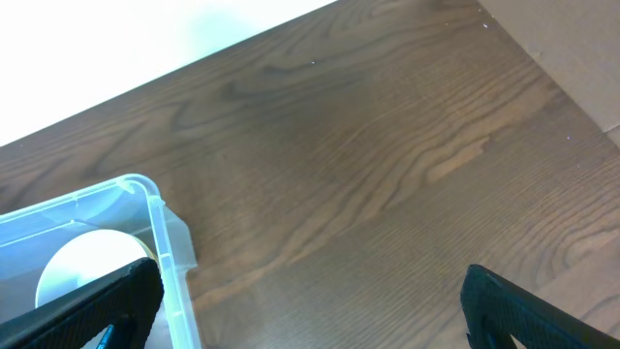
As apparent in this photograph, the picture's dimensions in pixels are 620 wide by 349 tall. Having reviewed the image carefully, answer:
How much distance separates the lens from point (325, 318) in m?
0.383

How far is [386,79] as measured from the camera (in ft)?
1.617

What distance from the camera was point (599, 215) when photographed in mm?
421

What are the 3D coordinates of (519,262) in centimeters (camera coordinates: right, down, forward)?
(27.5, 11.5, 40.3)

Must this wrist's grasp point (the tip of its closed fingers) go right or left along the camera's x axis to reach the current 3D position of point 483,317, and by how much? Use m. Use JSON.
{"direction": "right", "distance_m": 0.050}

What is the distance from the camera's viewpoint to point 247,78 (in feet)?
1.622

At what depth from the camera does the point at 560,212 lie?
0.423 meters

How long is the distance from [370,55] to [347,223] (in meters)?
0.276

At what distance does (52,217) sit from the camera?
29.4cm

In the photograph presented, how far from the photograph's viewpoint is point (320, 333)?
1.238 ft

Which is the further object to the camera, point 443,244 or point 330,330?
point 443,244

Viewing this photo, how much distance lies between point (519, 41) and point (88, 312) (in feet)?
2.110

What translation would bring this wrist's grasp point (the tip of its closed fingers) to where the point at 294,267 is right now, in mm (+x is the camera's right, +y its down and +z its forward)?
(-15, 85, 308)

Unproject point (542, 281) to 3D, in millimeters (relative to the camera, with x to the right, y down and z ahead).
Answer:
(298, 138, 395)

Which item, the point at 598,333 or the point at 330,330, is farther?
the point at 330,330

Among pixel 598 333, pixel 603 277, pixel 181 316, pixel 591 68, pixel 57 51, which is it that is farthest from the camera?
pixel 591 68

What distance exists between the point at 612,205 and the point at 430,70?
311mm

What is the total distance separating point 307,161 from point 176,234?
7.68 inches

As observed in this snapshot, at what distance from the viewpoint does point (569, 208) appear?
0.424 metres

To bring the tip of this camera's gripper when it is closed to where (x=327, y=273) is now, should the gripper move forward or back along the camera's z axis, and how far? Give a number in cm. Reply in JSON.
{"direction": "forward", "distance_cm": 30.5}

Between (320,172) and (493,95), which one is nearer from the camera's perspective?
(320,172)

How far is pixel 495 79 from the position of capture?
1.615ft

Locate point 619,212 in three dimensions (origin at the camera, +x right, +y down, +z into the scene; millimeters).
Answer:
(423, 54, 422)

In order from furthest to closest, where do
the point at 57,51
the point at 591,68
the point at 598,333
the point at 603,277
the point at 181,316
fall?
the point at 591,68 > the point at 603,277 > the point at 57,51 > the point at 181,316 > the point at 598,333

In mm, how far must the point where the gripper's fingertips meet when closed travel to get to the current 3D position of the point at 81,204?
291

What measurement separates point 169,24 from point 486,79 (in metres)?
0.476

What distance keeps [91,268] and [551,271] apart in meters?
0.555
